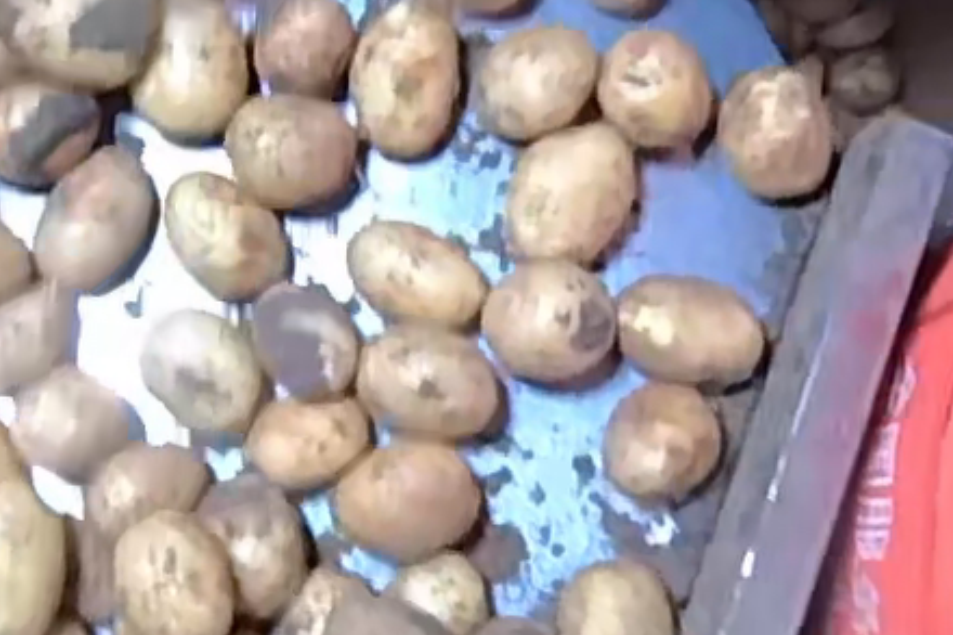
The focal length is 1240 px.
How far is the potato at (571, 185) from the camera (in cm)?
49.0
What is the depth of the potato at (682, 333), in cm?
48.2
